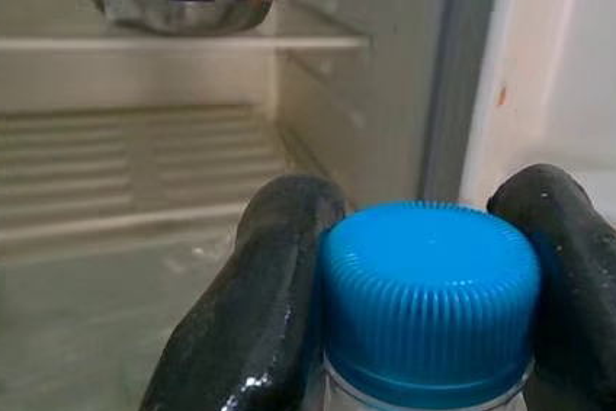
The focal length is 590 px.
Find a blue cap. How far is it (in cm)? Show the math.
Pixel: (430, 282)
Opposite edges: (326, 305), (533, 305)
Span in the image = 533 − 326 = 207 px
Physical span ≈ 2.5 cm
Depth = focal length × physical span ÷ span in the image = 590 × 2.5 ÷ 207 = 7.1 cm
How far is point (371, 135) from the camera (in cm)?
51.6
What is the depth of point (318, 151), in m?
0.639
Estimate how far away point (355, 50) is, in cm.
52.4
